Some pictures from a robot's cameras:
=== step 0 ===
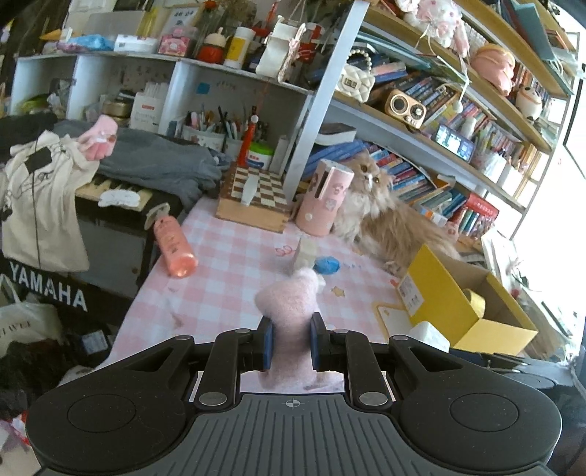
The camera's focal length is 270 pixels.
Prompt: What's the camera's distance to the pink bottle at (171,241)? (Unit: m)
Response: I'd say 0.346 m.

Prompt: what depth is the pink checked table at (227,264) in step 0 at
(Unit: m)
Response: The pink checked table at (227,264) in step 0 sits about 0.416 m away.

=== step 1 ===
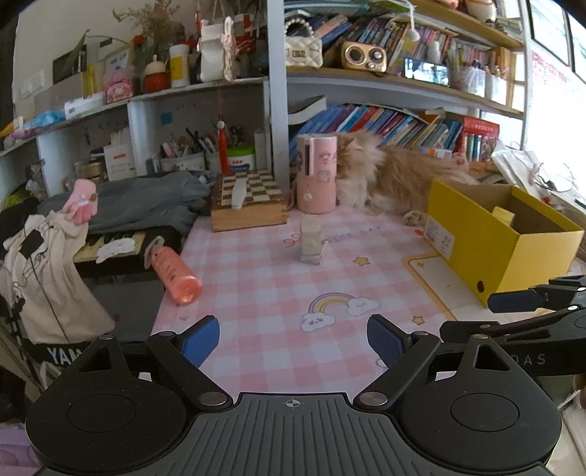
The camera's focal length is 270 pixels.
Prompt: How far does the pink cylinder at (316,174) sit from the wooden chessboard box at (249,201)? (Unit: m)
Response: Close to 0.143 m.

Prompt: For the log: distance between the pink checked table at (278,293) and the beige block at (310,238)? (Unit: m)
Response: Close to 0.091 m.

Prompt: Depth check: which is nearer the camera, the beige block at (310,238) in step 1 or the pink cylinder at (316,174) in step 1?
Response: The closer one is the beige block.

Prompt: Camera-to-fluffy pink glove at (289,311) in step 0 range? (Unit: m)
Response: That's 0.126 m.

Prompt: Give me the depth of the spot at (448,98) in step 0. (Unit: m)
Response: 0.677 m, roughly.

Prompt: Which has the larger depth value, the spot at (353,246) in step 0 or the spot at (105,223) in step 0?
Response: The spot at (353,246) in step 0, it's more distant.

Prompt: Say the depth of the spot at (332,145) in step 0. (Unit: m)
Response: 0.760 m from the camera.

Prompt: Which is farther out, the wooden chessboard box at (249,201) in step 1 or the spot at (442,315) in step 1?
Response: I think the wooden chessboard box at (249,201) in step 1.

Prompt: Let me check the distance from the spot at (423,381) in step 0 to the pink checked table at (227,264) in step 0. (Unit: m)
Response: It's about 0.379 m.

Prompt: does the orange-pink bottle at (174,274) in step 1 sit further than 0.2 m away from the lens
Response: Yes

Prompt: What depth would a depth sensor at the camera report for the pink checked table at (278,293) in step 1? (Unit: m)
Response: It's 0.351 m away.

